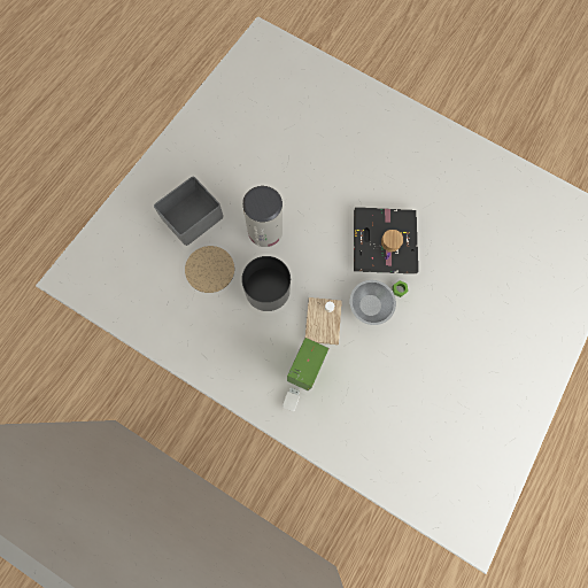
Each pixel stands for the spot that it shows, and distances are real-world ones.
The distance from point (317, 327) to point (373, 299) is 0.119 m.
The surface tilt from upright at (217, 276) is 90 deg.
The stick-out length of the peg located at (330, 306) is 0.016 m.
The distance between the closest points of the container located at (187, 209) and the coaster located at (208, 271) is 0.019 m.
